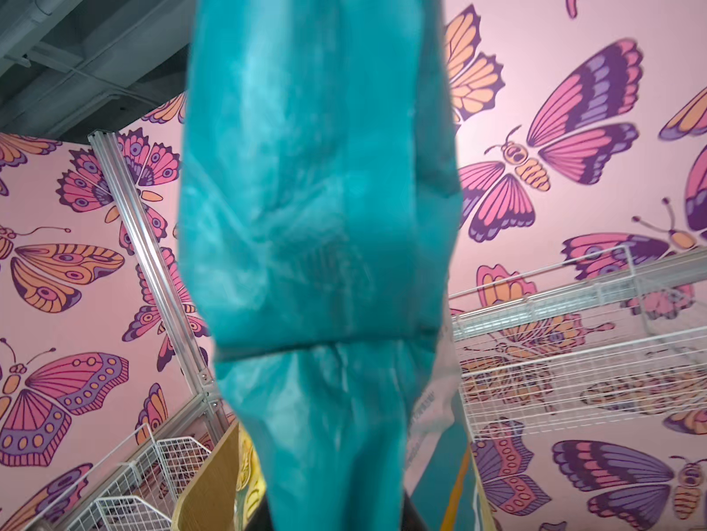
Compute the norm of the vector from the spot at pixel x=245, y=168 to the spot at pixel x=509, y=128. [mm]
~514 mm

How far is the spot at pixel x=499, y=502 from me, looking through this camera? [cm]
Maybe 55.8 cm.

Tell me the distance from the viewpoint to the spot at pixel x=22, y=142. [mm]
Estimated at 464 mm.

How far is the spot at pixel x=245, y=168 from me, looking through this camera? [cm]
Roughly 4.8 cm from the viewpoint.

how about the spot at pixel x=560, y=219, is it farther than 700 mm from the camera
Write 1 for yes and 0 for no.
0

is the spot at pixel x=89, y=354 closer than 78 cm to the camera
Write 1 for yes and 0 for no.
1

